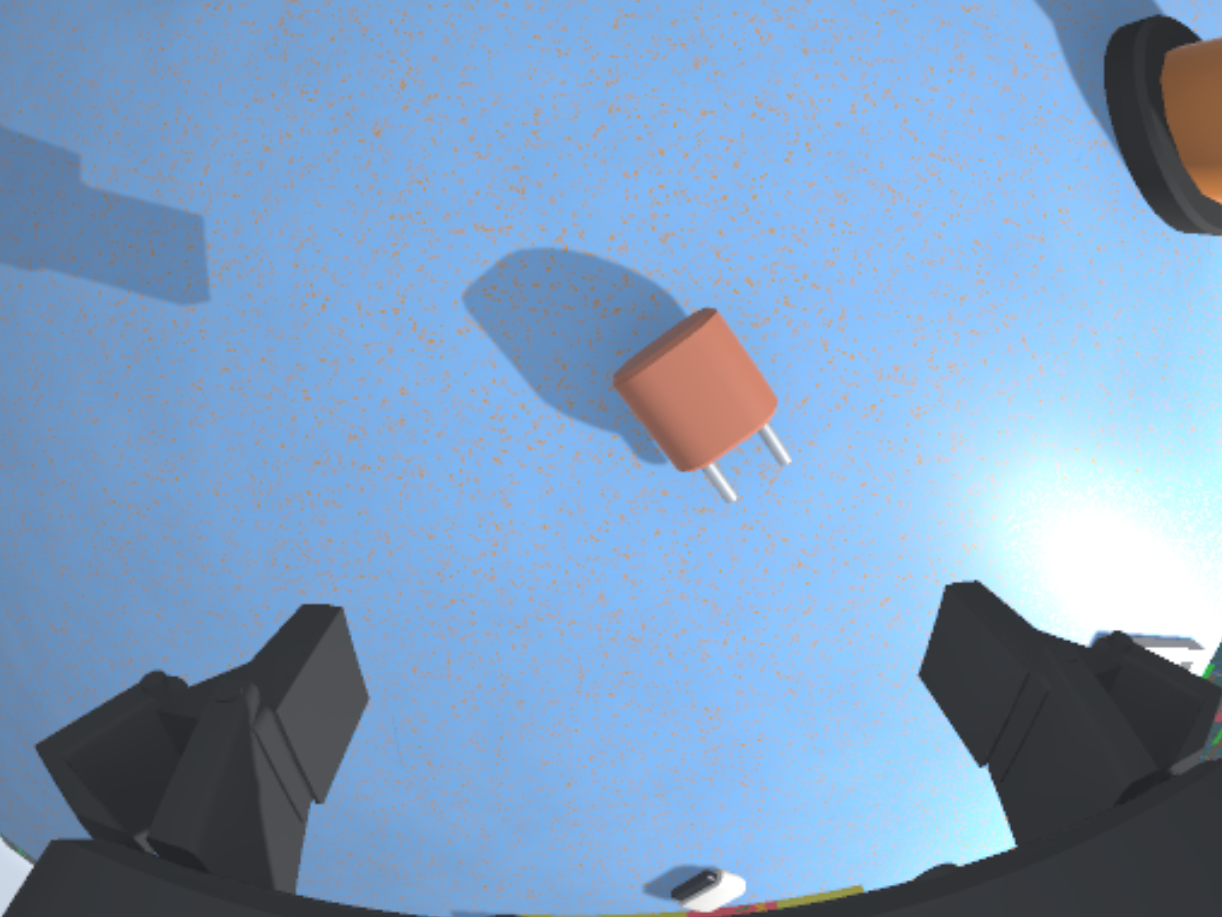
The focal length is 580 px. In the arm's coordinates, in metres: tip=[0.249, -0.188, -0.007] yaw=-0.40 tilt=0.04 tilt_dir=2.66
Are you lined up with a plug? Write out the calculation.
Plug: pixel (708, 889)
Spot straight below the gripper: (638, 482)
Offset right in the image ≈ 0.040 m
Offset up in the image ≈ -0.216 m
Image right, in the arm's axes = (cos(yaw), sin(yaw)) = (cos(-0.40), sin(-0.40)) = (0.921, -0.389)
Image up, in the arm's axes = (-sin(yaw), cos(yaw)) = (0.389, 0.921)
Move = offset right × image right + offset up × image up = 0.040 × (0.921, -0.389) + (-0.216) × (0.389, 0.921) = (-0.047, -0.214) m
Goal = tip + move = (0.249, -0.188) + (-0.047, -0.214) = (0.202, -0.402) m
Distance to move = √((-0.047)² + (-0.214)²) = 0.219 m
Lined up (within 0.02 m)? 0.219 ≥ 0.02, so no
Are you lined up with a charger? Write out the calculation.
Charger: pixel (701, 395)
Spot straight below the gripper: (638, 482)
Offset right in the image ≈ 0.015 m
Offset up in the image ≈ 0.032 m
Image right, in the arm's axes = (cos(yaw), sin(yaw)) = (cos(-0.40), sin(-0.40)) = (0.921, -0.389)
Image up, in the arm's axes = (-sin(yaw), cos(yaw)) = (0.389, 0.921)
Move = offset right × image right + offset up × image up = 0.015 × (0.921, -0.389) + 0.032 × (0.389, 0.921) = (0.026, 0.024) m
Goal = tip + move = (0.249, -0.188) + (0.026, 0.024) = (0.275, -0.164) m
Distance to move = √(0.026² + 0.024²) = 0.035 m
Lined up (within 0.02 m)? 0.035 ≥ 0.02, so no
